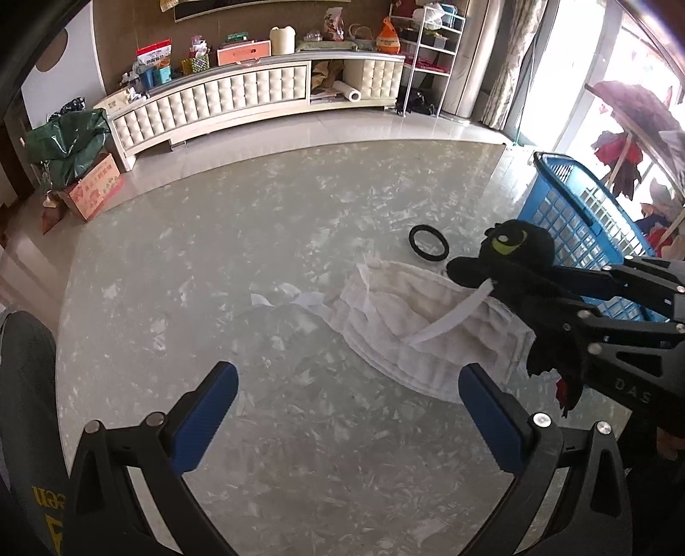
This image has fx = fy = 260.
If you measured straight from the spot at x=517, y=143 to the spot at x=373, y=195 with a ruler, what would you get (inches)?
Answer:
~76.7 inches
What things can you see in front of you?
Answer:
I can see a white cloth bag, a black ring, a black plush toy, a blue basket, a long cream cabinet and a white shelf rack.
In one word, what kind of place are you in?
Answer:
Home
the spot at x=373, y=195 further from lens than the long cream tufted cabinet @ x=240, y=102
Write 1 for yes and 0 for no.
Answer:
0
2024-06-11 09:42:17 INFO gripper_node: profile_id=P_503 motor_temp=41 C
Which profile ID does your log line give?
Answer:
P_503
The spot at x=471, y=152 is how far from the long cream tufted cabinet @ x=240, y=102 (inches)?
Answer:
~46.6 inches
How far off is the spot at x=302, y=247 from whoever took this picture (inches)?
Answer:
~10.1 inches
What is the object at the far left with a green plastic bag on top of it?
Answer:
It is a reddish-brown cardboard box.
